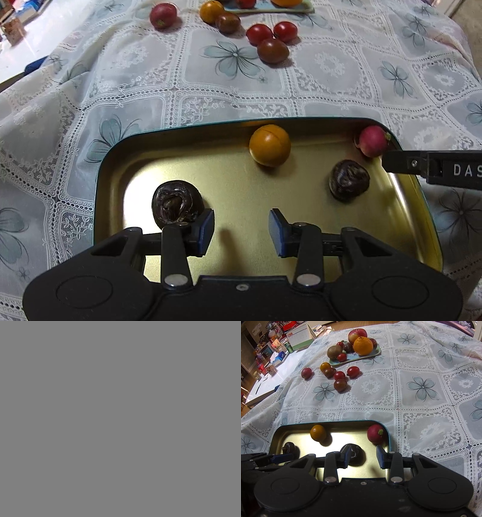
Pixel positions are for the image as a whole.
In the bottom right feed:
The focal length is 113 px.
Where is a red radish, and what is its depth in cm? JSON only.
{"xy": [375, 434], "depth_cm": 20.4}
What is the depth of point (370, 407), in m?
0.254
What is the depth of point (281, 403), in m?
0.355
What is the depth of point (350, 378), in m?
0.312
